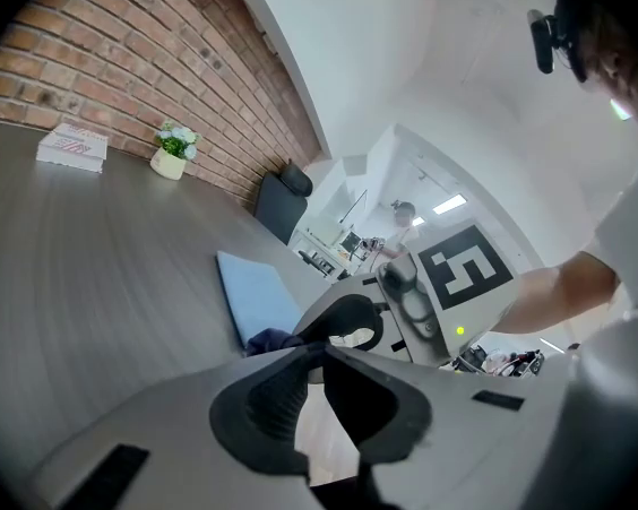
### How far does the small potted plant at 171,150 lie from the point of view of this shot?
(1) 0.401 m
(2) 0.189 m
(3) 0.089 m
1

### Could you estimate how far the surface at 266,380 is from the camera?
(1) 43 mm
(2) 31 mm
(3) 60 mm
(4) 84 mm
3

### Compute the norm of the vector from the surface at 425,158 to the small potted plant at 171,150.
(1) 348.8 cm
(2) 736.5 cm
1

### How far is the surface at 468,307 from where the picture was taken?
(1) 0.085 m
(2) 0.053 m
1

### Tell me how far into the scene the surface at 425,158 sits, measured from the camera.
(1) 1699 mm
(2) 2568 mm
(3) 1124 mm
2

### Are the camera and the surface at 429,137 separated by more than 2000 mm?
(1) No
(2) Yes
1

